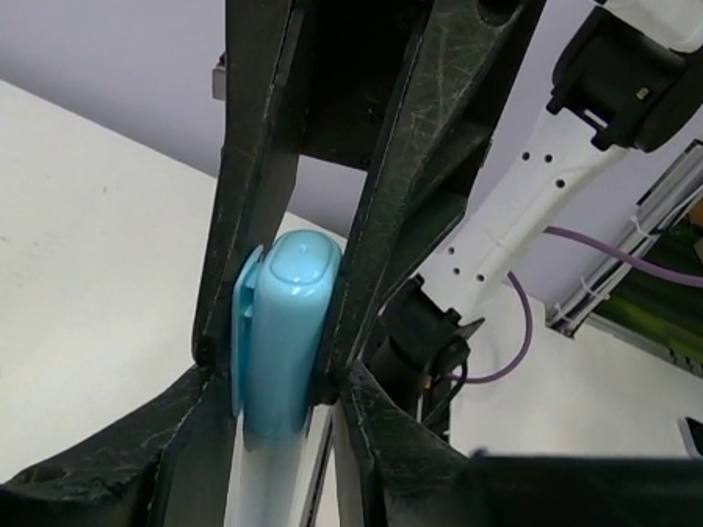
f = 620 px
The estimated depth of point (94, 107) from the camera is eighty-five centimetres.
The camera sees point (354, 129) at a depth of seventeen centimetres.
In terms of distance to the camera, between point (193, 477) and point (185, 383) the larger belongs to point (185, 383).
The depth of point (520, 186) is fifty-one centimetres.
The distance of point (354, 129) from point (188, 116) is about seventy-two centimetres.
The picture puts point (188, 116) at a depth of eighty-four centimetres.
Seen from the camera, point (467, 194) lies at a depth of seventeen centimetres.
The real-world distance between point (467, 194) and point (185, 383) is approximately ten centimetres.
